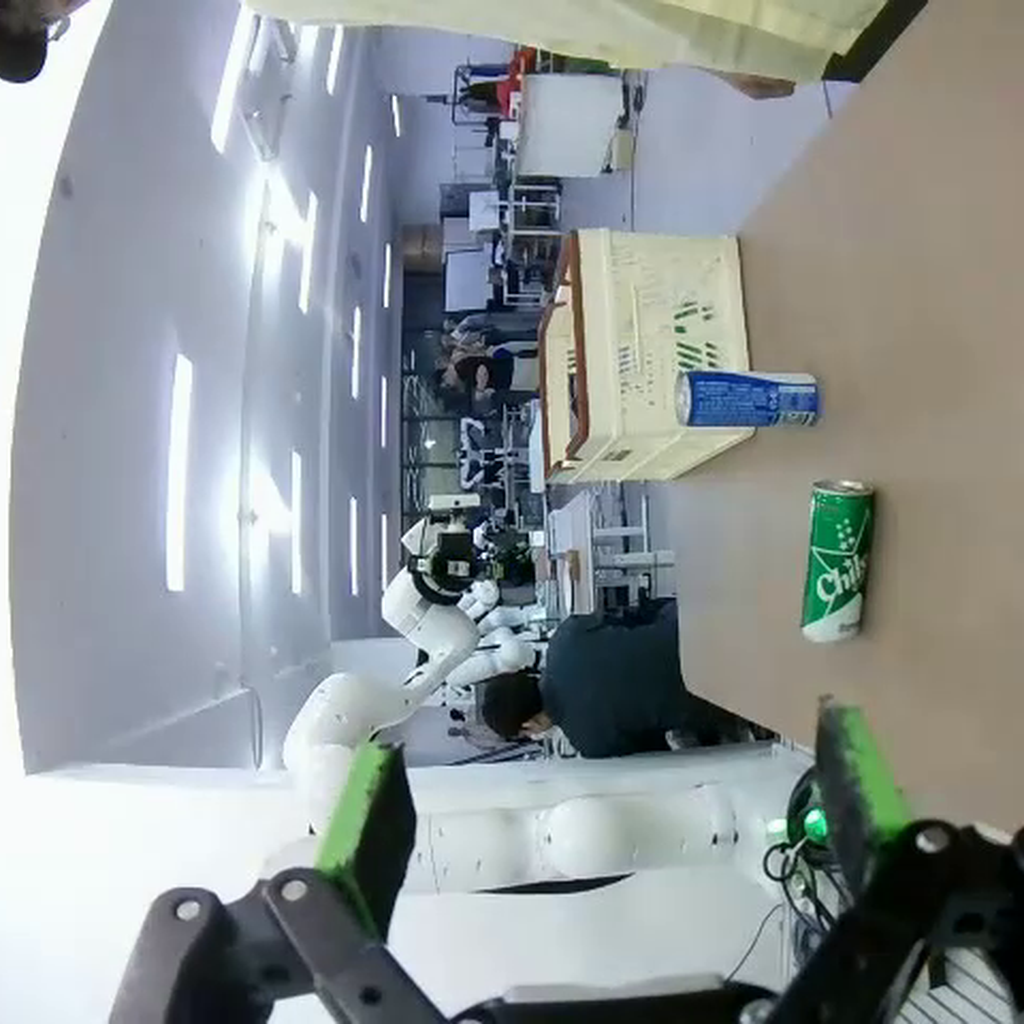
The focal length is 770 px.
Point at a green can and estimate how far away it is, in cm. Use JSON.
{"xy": [841, 562], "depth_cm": 61.8}
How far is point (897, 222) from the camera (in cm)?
55.4
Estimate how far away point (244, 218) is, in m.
3.517
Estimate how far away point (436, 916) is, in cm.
150.0
